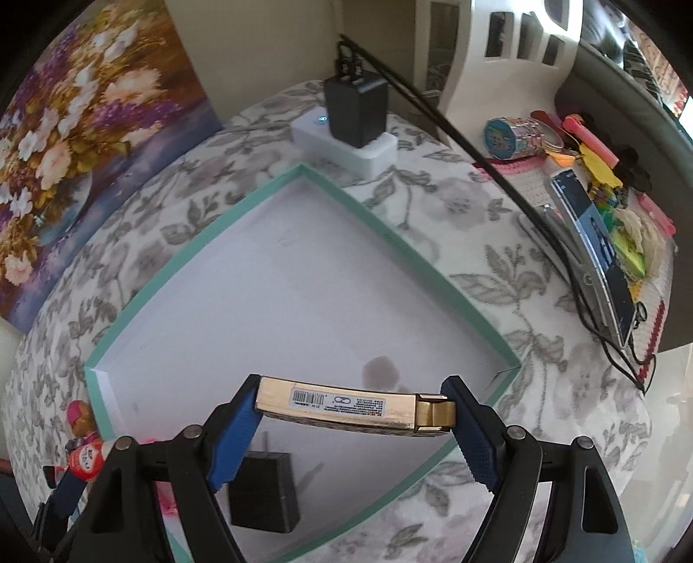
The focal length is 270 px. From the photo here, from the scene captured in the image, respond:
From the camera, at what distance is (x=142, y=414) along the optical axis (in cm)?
16.5

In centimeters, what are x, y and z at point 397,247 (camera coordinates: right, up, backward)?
(3.2, 4.0, -18.0)

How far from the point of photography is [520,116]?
0.887 ft

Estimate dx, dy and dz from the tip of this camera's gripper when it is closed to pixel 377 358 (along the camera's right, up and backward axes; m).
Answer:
(0.016, 0.001, -0.043)

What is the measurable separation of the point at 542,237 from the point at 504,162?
0.430 ft

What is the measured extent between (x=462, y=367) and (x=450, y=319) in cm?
3.5

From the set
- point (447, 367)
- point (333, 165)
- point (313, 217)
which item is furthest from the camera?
point (333, 165)

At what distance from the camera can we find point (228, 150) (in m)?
0.272

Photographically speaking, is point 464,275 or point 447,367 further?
point 464,275

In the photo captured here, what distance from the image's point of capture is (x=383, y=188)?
22.7cm

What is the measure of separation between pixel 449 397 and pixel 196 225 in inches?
10.44

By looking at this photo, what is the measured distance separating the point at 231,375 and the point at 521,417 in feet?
0.699

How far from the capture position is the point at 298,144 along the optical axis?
0.254 m

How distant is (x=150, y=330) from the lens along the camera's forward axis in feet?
0.627

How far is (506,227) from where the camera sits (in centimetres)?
20.5

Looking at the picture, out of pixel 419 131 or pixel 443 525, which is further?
pixel 419 131

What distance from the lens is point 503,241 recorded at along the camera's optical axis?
200 millimetres

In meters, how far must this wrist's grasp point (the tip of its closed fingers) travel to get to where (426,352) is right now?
0.065

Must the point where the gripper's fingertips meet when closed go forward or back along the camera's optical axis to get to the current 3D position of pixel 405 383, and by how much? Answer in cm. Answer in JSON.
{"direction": "forward", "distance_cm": 3.6}

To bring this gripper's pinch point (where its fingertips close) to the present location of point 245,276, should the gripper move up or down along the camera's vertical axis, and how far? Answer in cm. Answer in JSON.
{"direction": "up", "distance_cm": 5.9}

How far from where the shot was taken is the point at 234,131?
0.290 m

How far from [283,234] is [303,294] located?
0.195 feet

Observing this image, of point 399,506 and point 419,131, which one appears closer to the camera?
point 399,506

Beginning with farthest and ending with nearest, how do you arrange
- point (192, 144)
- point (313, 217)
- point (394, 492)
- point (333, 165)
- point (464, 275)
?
point (192, 144)
point (333, 165)
point (313, 217)
point (464, 275)
point (394, 492)

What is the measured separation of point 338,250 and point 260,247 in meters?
0.067

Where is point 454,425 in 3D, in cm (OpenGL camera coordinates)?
(3.9, -4.6, -8.9)

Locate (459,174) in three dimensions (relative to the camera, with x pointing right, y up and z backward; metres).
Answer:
(0.109, 0.132, -0.230)
